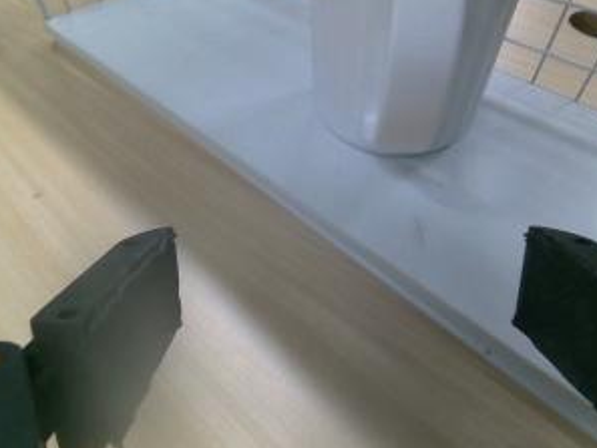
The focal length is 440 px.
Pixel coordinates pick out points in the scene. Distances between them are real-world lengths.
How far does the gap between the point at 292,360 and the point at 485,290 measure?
0.075 m

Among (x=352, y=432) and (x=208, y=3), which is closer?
(x=352, y=432)

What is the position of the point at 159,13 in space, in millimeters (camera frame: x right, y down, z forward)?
(-99, -151, 312)

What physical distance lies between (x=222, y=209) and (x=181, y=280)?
0.041 m

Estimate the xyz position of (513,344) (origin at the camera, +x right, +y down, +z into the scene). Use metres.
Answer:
(0.072, 0.041, 0.144)

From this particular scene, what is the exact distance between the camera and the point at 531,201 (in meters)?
0.185

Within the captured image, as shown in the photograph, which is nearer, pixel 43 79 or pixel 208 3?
pixel 43 79

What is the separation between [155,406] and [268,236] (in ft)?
0.269

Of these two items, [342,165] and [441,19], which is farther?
[342,165]

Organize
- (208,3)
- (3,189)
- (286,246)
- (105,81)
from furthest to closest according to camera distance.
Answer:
1. (208,3)
2. (105,81)
3. (3,189)
4. (286,246)

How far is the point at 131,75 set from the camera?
25.9cm

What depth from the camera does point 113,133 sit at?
0.249 metres

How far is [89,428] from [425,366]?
120 millimetres

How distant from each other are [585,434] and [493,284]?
55mm

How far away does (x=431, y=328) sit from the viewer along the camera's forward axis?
166 millimetres

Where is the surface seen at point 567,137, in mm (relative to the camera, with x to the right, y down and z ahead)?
(133, -43, 211)

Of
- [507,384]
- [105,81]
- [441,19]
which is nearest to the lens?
[441,19]

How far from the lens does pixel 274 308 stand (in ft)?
0.570

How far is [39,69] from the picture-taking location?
297mm

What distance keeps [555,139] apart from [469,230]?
80 millimetres

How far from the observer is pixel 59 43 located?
0.320 metres

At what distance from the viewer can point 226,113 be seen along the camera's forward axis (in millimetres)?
231

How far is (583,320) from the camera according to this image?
0.256ft
